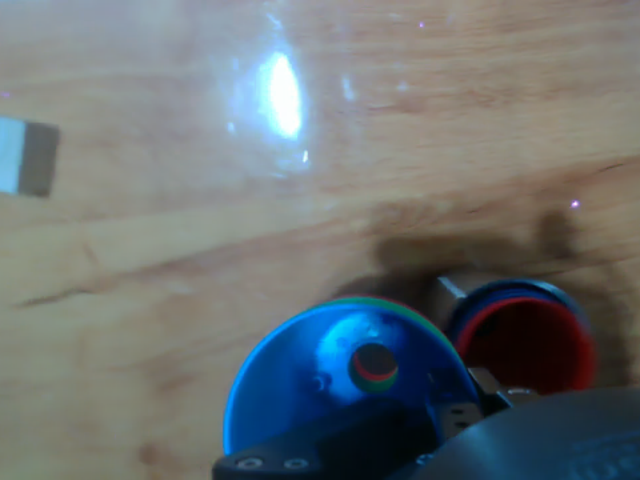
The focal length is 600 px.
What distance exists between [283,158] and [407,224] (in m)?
0.108

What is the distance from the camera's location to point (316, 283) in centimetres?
47.0

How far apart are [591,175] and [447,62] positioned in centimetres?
14.3

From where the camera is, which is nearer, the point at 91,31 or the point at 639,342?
the point at 91,31

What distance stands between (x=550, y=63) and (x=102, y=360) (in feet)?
1.346

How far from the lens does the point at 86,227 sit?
1.523 feet

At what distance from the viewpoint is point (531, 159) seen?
1.501 feet

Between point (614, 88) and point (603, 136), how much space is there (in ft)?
0.120

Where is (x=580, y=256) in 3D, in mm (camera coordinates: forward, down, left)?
(468, 13, -207)

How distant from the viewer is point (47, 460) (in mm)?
488

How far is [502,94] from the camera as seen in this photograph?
1.479ft

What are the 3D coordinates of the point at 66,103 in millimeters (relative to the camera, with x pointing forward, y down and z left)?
(452, -99, 183)

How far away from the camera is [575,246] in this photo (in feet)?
1.531

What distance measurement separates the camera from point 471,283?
0.407 meters

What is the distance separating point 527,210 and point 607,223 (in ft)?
0.215

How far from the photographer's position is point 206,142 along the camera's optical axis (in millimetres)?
456

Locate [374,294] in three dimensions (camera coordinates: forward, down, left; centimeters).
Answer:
(47.2, 4.3, -4.3)

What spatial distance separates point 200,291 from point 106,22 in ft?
0.677

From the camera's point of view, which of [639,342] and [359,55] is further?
[639,342]

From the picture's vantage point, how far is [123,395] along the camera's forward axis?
0.481 m
